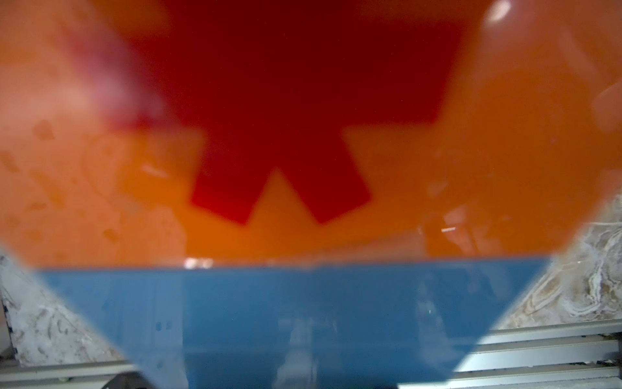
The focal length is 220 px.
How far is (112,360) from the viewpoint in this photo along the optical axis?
280 mm

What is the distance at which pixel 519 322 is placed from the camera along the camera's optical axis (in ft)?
0.829

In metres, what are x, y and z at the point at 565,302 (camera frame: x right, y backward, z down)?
(0.295, -0.248, 0.107)

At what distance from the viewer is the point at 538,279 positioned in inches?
9.74

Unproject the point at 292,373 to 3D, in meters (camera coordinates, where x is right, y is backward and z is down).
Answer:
(-0.004, -0.064, 0.047)

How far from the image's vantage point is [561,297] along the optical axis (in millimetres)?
248

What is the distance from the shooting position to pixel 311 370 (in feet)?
0.445

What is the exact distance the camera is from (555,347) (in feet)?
0.829

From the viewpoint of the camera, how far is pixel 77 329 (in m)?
0.278

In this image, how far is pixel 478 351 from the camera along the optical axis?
0.257 metres

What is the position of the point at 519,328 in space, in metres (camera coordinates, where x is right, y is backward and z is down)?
(0.247, -0.253, 0.137)

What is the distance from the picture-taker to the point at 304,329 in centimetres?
12.4

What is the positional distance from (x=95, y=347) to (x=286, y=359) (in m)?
0.363
